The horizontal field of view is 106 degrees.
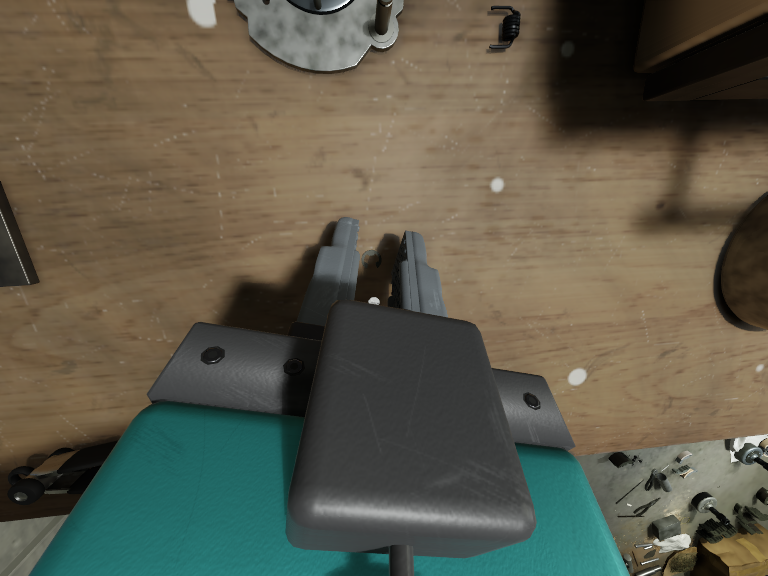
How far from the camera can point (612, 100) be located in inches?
6.72

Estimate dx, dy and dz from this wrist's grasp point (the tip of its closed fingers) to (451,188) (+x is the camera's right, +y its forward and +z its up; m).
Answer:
(0.045, 0.020, 0.038)

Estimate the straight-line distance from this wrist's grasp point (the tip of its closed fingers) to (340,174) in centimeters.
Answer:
5.0

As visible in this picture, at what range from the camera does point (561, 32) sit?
159 mm

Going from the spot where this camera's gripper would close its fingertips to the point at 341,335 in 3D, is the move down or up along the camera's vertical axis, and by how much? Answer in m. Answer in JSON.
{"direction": "down", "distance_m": 0.030}

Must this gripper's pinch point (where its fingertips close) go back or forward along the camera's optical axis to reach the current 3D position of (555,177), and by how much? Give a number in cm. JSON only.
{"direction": "forward", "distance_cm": 2.3}

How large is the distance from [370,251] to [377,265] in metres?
0.010

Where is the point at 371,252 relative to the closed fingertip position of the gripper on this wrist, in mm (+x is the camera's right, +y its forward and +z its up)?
(-4, 25, 0)

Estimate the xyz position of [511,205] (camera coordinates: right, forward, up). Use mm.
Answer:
(80, 182, 52)

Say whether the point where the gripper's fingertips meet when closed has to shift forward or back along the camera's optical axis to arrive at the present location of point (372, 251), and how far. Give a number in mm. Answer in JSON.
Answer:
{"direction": "forward", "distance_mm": 25}

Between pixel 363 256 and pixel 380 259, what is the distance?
0.036ft

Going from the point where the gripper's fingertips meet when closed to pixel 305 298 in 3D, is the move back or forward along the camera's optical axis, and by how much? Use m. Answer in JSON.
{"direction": "back", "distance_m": 0.060}

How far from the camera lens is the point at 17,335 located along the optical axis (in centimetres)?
17.8

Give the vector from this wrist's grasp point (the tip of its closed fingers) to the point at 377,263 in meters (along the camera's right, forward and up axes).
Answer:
(0.000, 0.027, -0.007)

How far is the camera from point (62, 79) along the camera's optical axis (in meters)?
0.145

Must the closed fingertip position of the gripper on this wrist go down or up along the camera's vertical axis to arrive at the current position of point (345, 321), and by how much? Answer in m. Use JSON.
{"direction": "down", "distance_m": 0.028}

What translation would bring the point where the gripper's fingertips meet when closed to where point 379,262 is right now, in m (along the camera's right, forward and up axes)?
(0.001, 0.027, -0.006)

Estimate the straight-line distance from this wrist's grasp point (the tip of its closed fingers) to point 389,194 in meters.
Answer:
0.039

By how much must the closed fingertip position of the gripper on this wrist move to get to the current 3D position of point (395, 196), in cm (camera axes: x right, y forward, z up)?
(1.1, 1.8, 3.3)
